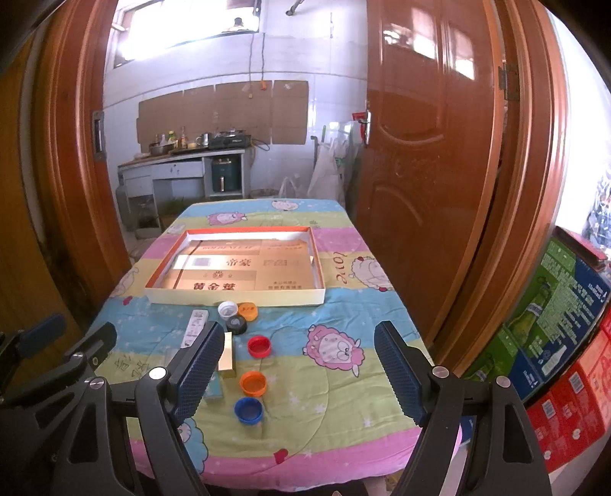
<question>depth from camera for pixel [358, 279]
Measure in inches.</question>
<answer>16.9 in</answer>
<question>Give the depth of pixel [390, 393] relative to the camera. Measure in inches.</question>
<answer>9.1 in</answer>
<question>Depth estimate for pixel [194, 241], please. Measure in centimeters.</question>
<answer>52.8 cm</answer>
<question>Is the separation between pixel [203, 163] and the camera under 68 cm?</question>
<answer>No</answer>
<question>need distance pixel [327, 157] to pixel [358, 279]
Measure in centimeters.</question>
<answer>137.9 cm</answer>
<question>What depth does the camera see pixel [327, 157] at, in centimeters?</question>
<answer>156.3 cm</answer>
